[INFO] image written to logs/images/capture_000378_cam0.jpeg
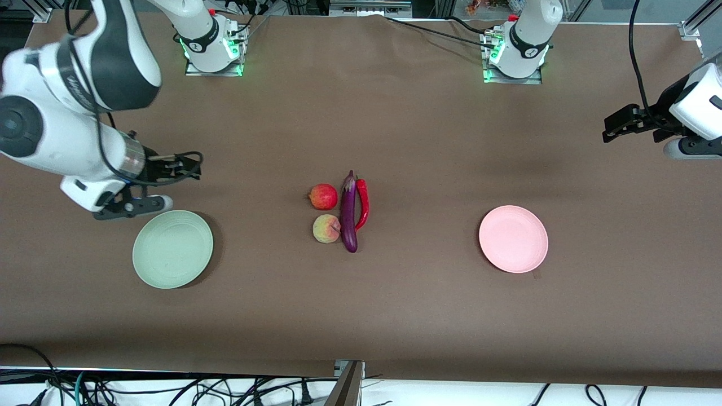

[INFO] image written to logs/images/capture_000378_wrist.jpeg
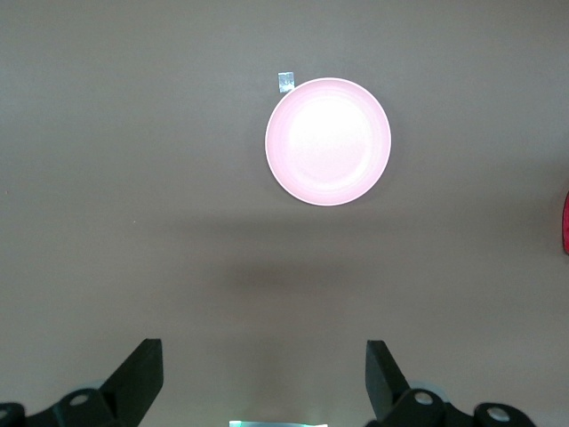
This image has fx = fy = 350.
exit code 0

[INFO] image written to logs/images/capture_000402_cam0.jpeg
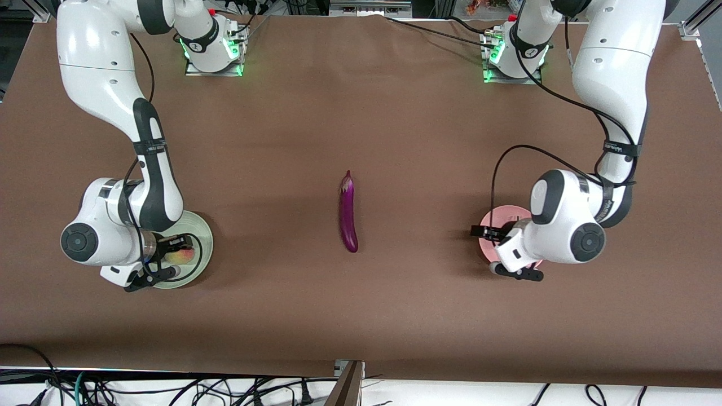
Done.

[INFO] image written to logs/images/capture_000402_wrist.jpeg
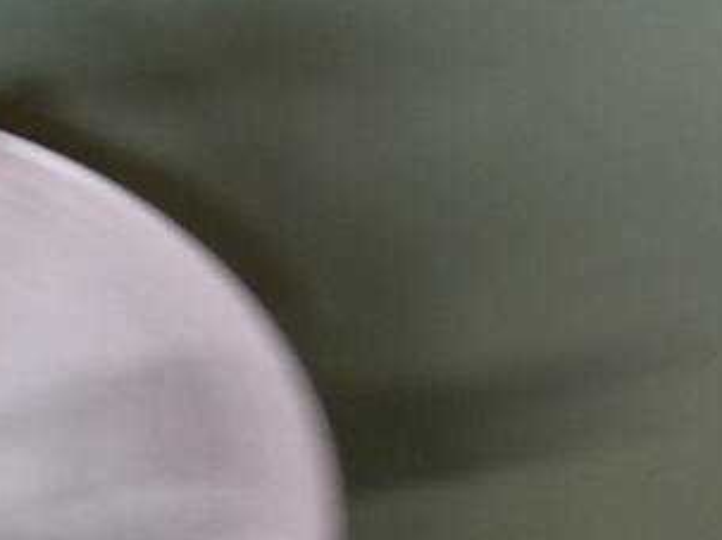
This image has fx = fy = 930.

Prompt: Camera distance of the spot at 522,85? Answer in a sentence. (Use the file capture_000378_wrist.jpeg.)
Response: Relative to the camera, the spot at 522,85 sits at a depth of 21.4 inches.

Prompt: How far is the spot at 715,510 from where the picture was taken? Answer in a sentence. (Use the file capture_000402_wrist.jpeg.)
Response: The estimated depth of the spot at 715,510 from the camera is 10.5 inches.

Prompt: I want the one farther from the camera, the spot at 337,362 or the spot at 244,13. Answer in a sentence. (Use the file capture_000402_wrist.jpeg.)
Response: Between the spot at 337,362 and the spot at 244,13, the greater distance from the camera belongs to the spot at 337,362.

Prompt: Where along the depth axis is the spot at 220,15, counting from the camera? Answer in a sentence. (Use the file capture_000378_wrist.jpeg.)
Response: The spot at 220,15 appears at a camera distance of 20.7 inches.

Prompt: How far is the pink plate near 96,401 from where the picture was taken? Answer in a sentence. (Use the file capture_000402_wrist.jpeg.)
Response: The pink plate near 96,401 has a depth from the camera of 8.7 inches.

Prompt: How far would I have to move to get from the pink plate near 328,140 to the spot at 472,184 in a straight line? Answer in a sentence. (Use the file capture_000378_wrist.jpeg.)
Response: The real-world distance between the pink plate near 328,140 and the spot at 472,184 is approximately 10.1 inches.

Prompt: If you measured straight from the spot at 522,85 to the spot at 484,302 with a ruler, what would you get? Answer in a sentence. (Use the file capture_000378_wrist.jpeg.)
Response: The estimated distance from the spot at 484,302 to the spot at 522,85 is 14.6 inches.

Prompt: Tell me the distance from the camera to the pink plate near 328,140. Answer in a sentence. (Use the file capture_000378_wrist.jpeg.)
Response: Seen from the camera, the pink plate near 328,140 lies at a depth of 22.0 inches.

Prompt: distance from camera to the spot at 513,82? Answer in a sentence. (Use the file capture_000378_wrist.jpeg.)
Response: The spot at 513,82 lies at roughly 21.4 inches from the camera.

